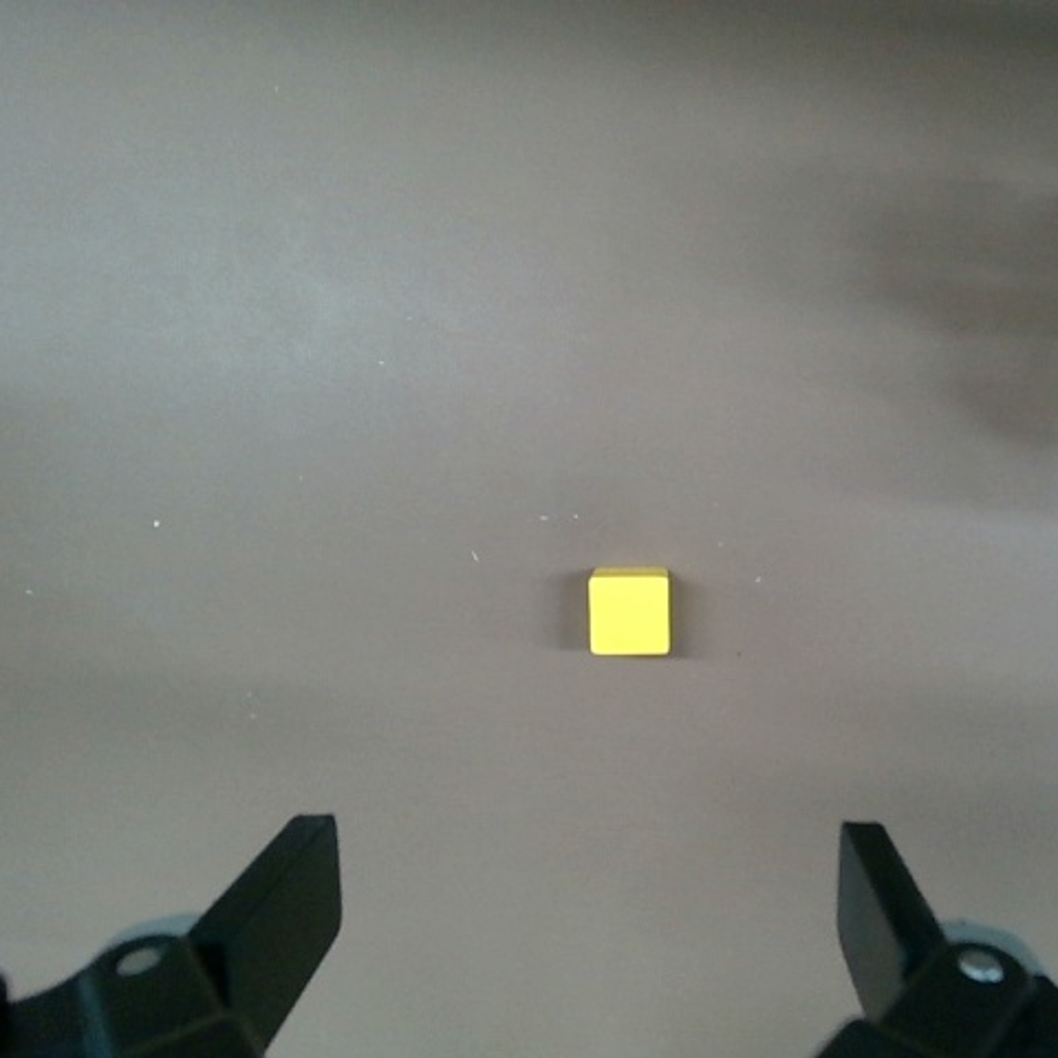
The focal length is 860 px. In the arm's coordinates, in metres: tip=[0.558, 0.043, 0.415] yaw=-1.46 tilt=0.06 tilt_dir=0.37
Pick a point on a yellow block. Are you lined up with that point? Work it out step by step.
Yellow block: pixel (631, 616)
Going straight down, the gripper lands at: (640, 594)
Error right in the image ~ -0.006 m
Error up in the image ~ -0.013 m
Image right, in the arm's axes = (cos(yaw), sin(yaw)) = (cos(-1.46), sin(-1.46)) = (0.111, -0.994)
Image up, in the arm's axes = (-sin(yaw), cos(yaw)) = (0.994, 0.111)
Move = error right * image right + error up * image up = -0.006 * (0.111, -0.994) + (-0.013) * (0.994, 0.111) = (-0.014, 0.005) m
Target = tip + move = (0.558, 0.043) + (-0.014, 0.005) = (0.544, 0.048) m
Length of the move = sqrt((-0.014)**2 + 0.005**2) = 0.015 m
Lined up (within 0.02 m)? 0.015 < 0.02, so yes
